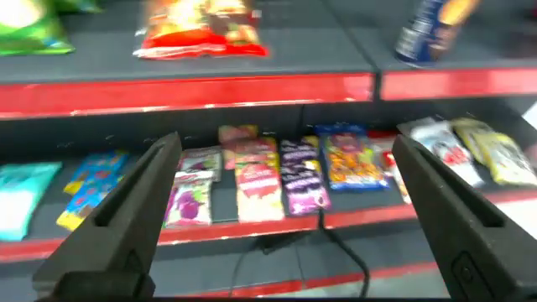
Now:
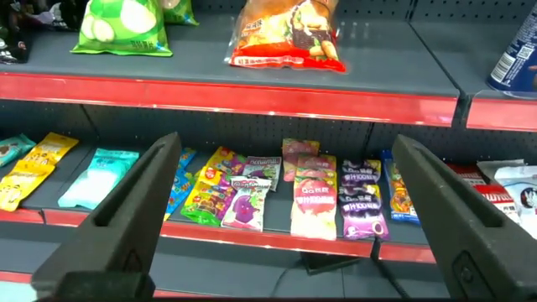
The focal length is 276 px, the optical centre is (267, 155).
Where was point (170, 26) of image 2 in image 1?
[67, 15]
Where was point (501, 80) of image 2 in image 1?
[405, 53]
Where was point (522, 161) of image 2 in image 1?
[430, 118]
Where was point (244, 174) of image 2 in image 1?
[183, 169]
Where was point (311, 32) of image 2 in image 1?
[228, 16]
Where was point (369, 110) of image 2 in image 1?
[294, 92]
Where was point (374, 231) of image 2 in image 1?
[318, 204]
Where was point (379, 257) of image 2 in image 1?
[327, 226]
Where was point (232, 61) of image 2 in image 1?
[144, 54]
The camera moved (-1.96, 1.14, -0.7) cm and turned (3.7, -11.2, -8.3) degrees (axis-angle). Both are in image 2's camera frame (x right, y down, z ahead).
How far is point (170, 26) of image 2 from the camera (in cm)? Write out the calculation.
In image 1: (67, 15)
Lens distortion: small
With the camera's turn undone = (67, 15) rotated by (-3.7, 11.2, 8.3) degrees = (162, 29)
Parallax in x = 162 - 170 = -8 px, too small to triangulate
Depth ≈ 55.2 cm
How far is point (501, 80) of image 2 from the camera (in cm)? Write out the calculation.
In image 1: (405, 53)
Lens distortion: small
With the camera's turn undone = (405, 53) rotated by (-3.7, 11.2, 8.3) degrees = (491, 88)
Parallax in x = 491 - 501 = -10 px
Pixels from centre = 491 - 267 = 224 px
Depth = (focal length · move right - pixels from centre · move ahead) / parallax = (276 · (-1.96) - 224 · (-0.7)) / (-10) = (-540.96 - (-156.8)) / (-10) = -384.16 / (-10) = 38.4 cm
